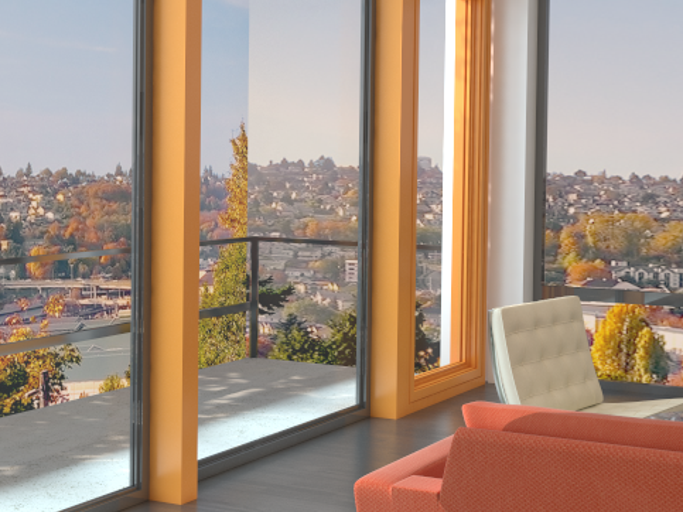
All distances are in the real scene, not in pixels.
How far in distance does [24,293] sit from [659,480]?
2.73 meters

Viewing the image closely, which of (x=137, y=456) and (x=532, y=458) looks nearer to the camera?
(x=532, y=458)

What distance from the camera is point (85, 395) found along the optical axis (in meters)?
5.09

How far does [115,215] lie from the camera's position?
5183 mm

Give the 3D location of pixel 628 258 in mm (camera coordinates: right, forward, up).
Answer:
(1822, 7862, -15)

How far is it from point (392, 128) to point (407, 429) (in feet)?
5.41

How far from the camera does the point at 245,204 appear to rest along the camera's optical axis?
5986 mm

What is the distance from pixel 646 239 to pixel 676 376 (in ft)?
2.88

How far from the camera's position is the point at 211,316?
5.80 meters

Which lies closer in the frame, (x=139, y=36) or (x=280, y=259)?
(x=139, y=36)

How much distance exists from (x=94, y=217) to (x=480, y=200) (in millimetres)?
3435

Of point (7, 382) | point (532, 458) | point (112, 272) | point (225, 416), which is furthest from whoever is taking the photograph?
point (225, 416)

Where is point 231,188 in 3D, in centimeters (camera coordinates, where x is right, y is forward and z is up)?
(-51, 588, 31)

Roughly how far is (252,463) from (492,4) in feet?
11.7

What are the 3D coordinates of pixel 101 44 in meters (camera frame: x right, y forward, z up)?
(-0.95, 5.05, 0.84)

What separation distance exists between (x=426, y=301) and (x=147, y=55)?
2870mm

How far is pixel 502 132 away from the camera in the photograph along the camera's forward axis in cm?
801

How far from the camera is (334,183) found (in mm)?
6704

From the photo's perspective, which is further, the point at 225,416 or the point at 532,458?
the point at 225,416

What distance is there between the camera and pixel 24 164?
4.73 metres

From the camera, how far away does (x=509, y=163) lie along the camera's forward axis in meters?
8.00

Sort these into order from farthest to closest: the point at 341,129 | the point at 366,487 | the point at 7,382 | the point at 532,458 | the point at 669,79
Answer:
1. the point at 669,79
2. the point at 341,129
3. the point at 7,382
4. the point at 366,487
5. the point at 532,458

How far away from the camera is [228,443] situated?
5.97 m
